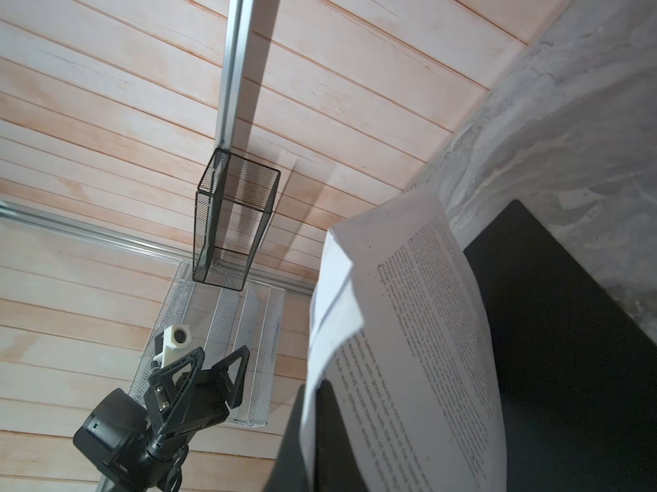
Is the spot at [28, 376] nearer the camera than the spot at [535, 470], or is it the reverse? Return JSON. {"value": "spot at [535, 470]"}
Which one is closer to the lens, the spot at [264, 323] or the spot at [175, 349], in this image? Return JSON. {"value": "spot at [175, 349]"}
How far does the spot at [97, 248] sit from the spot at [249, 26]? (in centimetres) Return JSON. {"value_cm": 76.3}
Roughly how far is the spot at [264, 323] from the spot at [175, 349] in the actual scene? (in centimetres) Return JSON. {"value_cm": 35.2}
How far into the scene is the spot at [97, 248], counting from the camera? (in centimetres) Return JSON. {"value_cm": 77.4}
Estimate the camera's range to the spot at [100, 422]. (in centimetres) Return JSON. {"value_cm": 34.4}
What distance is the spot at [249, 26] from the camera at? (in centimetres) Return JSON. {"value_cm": 36.6}
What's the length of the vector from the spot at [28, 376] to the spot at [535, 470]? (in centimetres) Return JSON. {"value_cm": 93.7}
